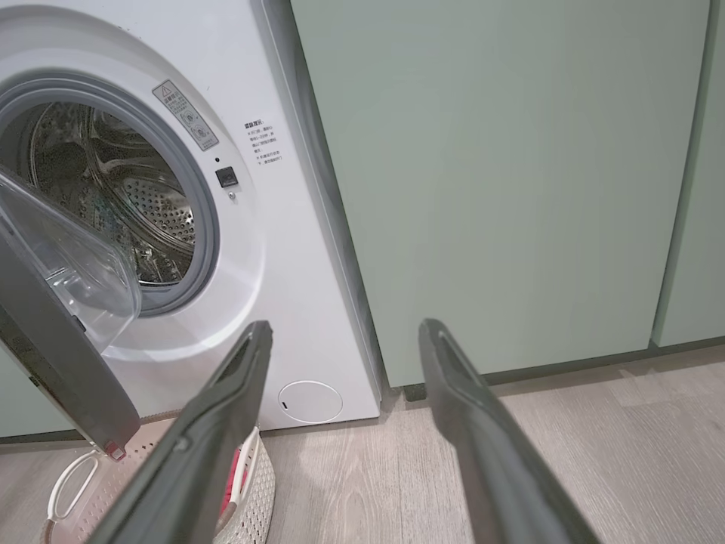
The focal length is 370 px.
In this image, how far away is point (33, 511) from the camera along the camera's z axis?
0.67m

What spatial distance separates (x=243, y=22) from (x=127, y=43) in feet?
0.45

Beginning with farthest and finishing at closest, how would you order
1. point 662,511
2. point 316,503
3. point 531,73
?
point 316,503 > point 662,511 > point 531,73

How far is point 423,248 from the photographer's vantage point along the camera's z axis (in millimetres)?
520

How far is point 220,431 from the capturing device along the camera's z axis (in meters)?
0.07

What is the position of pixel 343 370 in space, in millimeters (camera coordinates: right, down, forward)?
(-32, 167, 611)

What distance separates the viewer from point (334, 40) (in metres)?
0.41

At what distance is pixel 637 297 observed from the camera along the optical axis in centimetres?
55.8

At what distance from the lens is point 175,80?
0.42 metres

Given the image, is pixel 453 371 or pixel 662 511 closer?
pixel 453 371

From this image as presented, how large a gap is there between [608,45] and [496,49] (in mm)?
118

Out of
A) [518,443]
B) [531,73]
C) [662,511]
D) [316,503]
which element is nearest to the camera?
[518,443]

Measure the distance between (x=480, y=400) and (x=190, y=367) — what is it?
63.6 cm

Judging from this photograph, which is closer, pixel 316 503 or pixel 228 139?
pixel 228 139

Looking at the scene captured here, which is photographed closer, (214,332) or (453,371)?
(453,371)

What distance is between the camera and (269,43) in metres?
0.40

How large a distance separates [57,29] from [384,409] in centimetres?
73.9

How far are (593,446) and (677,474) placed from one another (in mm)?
107

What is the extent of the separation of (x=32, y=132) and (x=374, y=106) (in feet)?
1.64

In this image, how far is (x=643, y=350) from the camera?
612 millimetres

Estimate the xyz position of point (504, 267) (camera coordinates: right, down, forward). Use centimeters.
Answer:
(20.0, -0.6, 53.3)

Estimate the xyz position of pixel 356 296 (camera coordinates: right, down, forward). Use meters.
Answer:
(-0.010, 0.039, 0.572)

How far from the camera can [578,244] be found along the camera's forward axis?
0.52 meters
